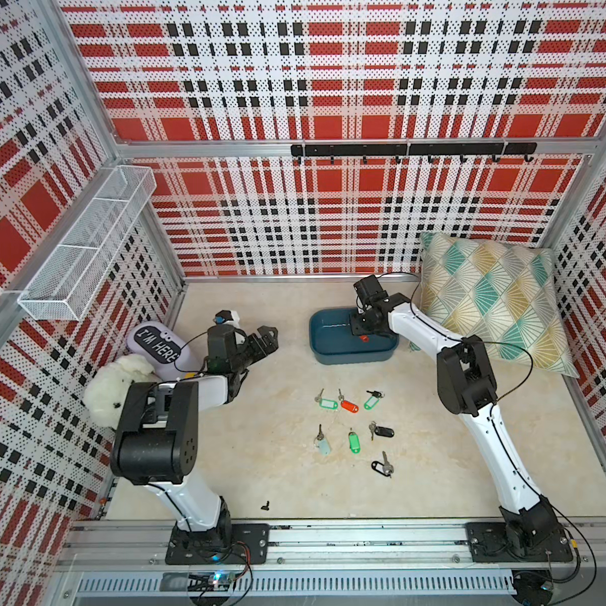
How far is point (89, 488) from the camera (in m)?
0.83
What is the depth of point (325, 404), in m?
0.95
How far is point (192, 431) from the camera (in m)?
0.51
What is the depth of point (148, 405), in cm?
53.9
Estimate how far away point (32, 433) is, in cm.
67.9
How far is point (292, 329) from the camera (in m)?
1.11
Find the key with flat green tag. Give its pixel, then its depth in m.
(330, 404), 0.952 m
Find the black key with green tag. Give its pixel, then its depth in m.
(371, 401), 0.957 m
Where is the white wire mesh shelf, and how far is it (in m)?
(66, 285), 0.701 m
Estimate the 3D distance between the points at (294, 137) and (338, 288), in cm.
49.1
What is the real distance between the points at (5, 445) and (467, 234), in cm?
121.1
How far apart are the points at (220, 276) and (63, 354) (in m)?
0.59
